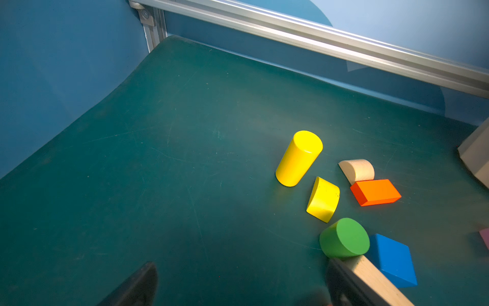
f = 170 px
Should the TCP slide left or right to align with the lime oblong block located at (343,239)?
Right
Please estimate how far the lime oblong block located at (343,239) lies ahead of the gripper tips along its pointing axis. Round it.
About 4 cm
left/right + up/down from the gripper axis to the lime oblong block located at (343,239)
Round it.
9 cm right, 3 cm down
